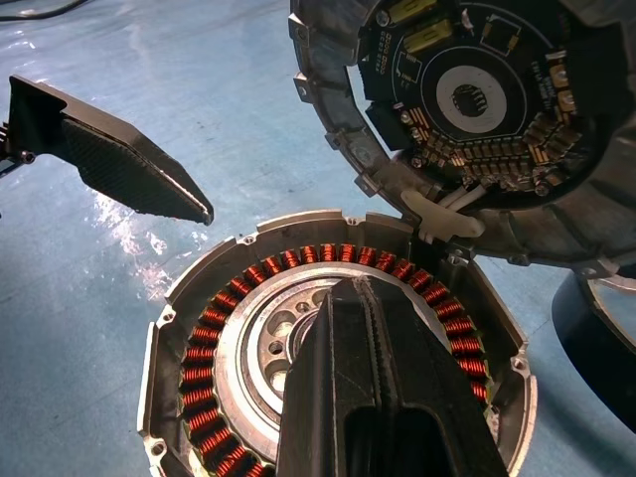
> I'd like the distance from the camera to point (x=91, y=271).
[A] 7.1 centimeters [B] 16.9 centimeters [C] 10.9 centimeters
[B] 16.9 centimeters
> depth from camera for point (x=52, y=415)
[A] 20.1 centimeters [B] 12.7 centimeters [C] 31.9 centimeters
[B] 12.7 centimeters
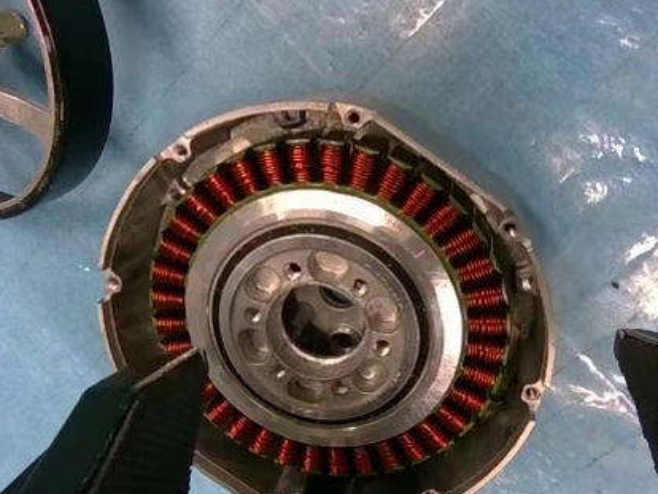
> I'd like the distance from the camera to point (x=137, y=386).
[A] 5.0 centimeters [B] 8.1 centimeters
[B] 8.1 centimeters
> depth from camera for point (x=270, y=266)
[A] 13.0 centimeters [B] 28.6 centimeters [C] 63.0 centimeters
[A] 13.0 centimeters
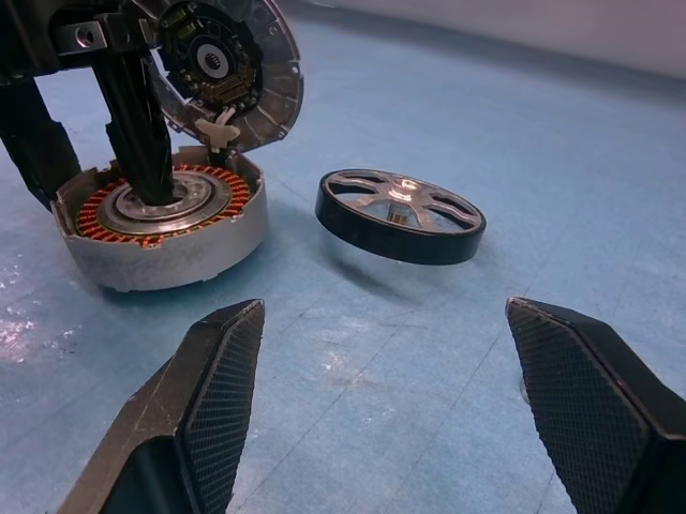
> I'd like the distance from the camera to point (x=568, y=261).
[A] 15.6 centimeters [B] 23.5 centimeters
[B] 23.5 centimeters
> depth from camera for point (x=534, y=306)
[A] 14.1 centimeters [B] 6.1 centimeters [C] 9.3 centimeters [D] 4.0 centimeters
[C] 9.3 centimeters
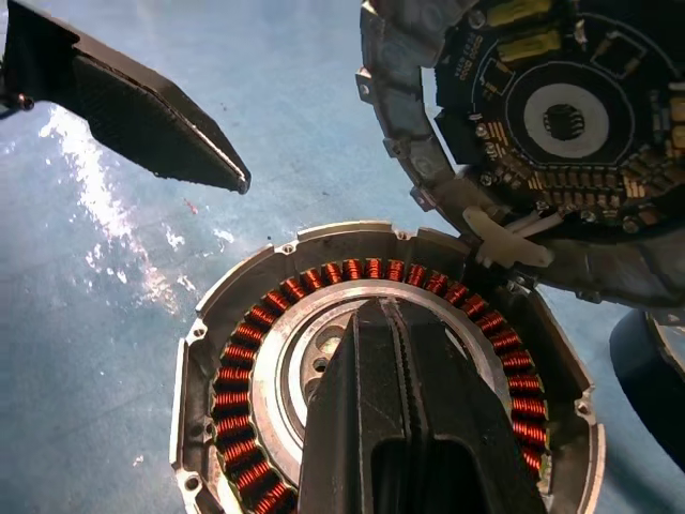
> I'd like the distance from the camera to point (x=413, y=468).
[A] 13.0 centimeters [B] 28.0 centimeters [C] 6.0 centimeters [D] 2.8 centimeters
[C] 6.0 centimeters
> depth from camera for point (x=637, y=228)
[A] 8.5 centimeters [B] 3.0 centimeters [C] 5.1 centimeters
[A] 8.5 centimeters
